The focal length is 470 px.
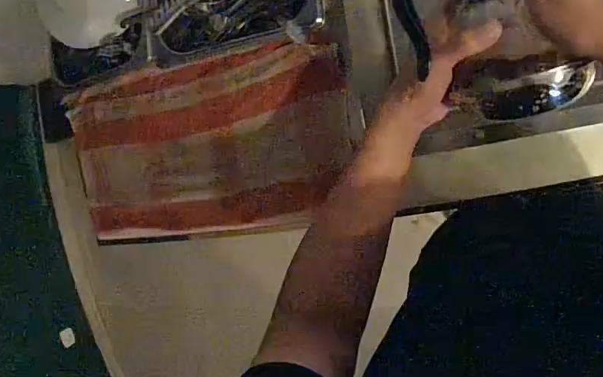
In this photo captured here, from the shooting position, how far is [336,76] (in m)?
0.584

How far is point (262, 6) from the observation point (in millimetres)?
532

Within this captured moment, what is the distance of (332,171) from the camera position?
24.35 inches

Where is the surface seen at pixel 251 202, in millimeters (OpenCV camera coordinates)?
(-73, 21, 673)

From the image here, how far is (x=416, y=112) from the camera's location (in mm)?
423

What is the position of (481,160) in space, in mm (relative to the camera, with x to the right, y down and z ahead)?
(223, -34, 545)

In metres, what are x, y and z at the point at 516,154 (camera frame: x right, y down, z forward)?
(0.264, -0.039, 0.527)

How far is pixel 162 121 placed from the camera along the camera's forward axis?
0.690 metres

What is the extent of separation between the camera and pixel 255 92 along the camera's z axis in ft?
2.050

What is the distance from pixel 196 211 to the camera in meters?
0.715

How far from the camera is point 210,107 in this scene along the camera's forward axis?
651 millimetres

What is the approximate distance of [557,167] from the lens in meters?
0.510
